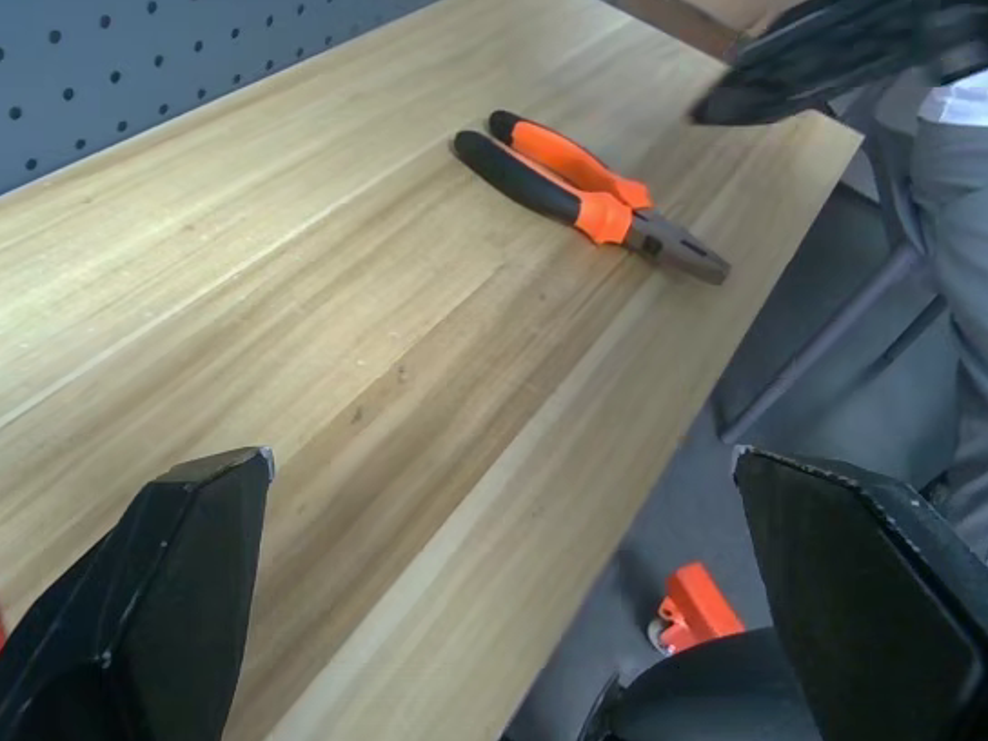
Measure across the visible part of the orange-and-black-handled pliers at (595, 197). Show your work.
Real size ≈ 15.1 cm
Opposite edges: (466, 131), (728, 265)
Size in pixels = sqrt((728 - 466)^2 + (265 - 131)^2) = 294 px
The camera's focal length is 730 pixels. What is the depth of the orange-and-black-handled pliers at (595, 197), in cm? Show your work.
Distance from the camera = focal length * real size / size in pixels = 730 * 15.1 / 294 = 37.5 cm
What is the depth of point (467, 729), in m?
0.216
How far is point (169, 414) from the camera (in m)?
0.258
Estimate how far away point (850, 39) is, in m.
0.224
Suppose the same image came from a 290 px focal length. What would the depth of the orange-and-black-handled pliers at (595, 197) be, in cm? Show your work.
Distance from the camera = focal length * real size / size in pixels = 290 * 15.1 / 294 = 14.9 cm
